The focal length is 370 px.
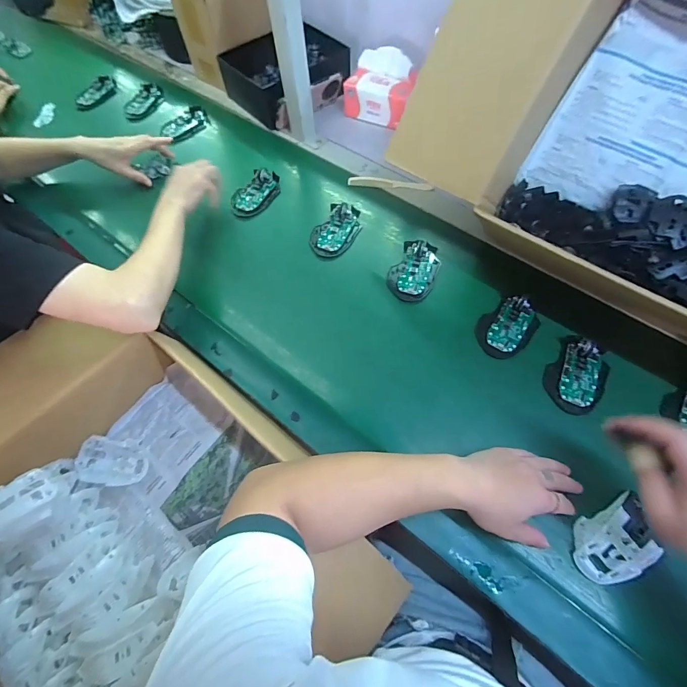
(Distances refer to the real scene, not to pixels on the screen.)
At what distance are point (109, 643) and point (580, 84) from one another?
946mm

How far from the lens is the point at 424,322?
567 millimetres

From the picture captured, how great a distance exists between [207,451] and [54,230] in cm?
51.4

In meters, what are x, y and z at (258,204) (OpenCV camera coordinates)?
(-0.163, -0.266, 0.700)

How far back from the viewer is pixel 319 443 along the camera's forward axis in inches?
19.79

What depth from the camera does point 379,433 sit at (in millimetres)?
509

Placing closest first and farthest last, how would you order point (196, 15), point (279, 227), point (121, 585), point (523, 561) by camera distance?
point (523, 561) → point (121, 585) → point (279, 227) → point (196, 15)

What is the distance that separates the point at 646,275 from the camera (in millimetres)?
528

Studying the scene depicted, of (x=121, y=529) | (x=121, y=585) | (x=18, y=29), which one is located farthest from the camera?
(x=18, y=29)

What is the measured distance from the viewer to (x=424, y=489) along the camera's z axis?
38.6 centimetres

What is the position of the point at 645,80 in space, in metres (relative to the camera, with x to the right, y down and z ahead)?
(0.418, -0.364, 0.506)

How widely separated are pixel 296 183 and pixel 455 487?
2.011ft

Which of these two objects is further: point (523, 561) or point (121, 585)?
point (121, 585)

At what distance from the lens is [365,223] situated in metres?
0.67

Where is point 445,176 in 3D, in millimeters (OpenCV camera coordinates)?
(144, -235, 515)

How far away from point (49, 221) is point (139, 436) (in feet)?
1.56

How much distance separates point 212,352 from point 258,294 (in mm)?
122

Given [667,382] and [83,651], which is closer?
[83,651]

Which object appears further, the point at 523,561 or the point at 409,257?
the point at 409,257

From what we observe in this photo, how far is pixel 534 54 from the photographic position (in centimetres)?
41.4

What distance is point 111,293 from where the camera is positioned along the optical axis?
1.501 ft

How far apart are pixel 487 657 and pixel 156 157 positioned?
97.6 centimetres

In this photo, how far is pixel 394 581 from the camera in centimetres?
45.8
